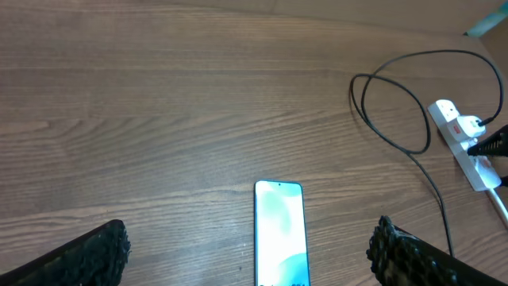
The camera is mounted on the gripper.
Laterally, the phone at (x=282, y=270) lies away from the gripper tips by 4 centimetres to the right.
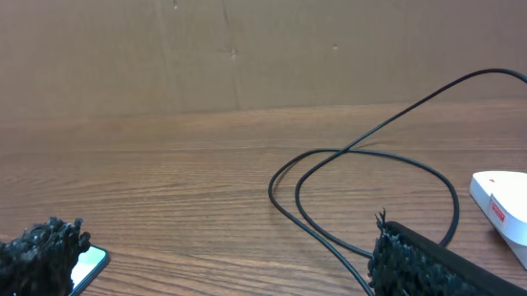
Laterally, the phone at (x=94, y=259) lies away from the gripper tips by 15 centimetres to the left.
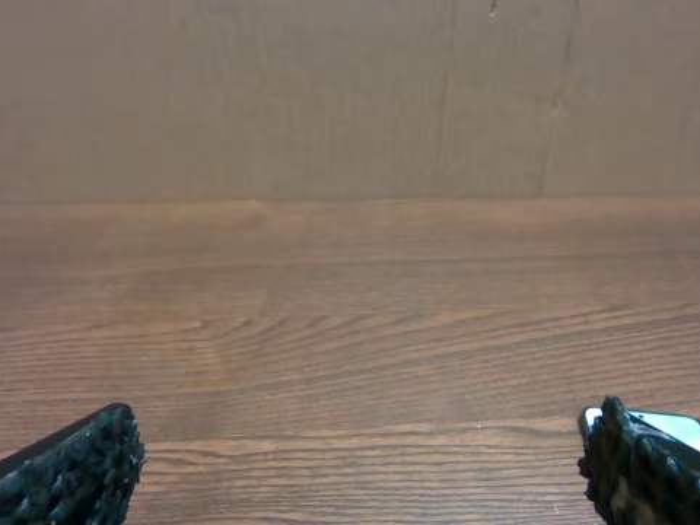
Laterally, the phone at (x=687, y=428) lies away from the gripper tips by 20 centimetres to the right.
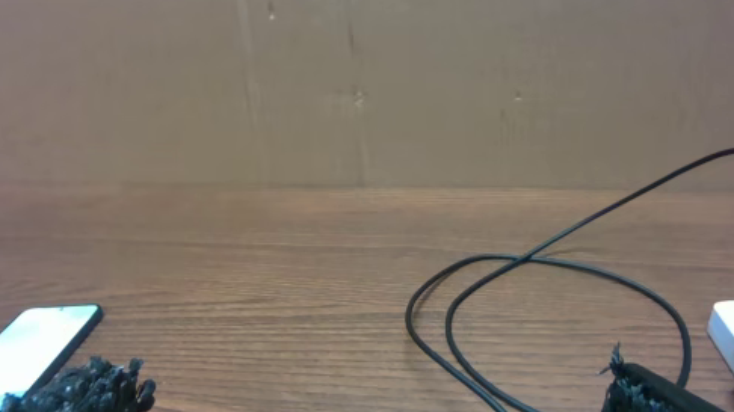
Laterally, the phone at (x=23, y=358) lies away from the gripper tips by 28 centimetres to the left.
